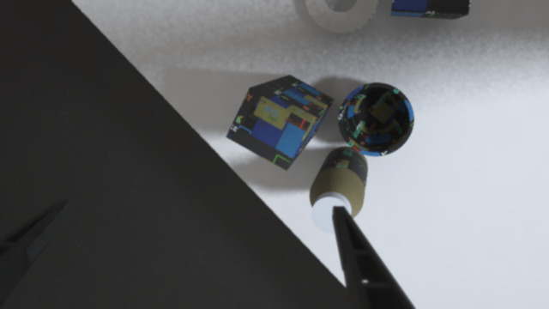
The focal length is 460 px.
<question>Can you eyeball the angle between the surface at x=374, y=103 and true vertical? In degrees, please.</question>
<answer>90°</answer>
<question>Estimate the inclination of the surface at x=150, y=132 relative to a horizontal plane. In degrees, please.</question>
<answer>0°</answer>
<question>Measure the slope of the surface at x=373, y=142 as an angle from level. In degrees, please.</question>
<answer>78°</answer>
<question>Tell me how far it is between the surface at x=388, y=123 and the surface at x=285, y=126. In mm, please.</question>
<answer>171 mm</answer>
